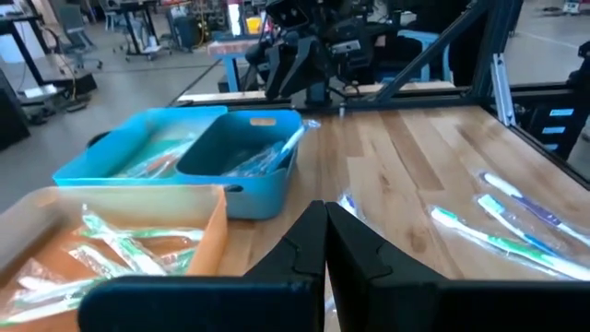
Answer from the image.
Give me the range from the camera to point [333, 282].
About 8.9 cm from the camera.
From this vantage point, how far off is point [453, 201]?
Maybe 40.1 cm.
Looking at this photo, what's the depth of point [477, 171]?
The camera is 45.4 cm from point [477, 171].
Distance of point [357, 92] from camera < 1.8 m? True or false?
True.
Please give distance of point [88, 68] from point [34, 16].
About 137.9 cm apart.
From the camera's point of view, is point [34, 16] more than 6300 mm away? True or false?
False.
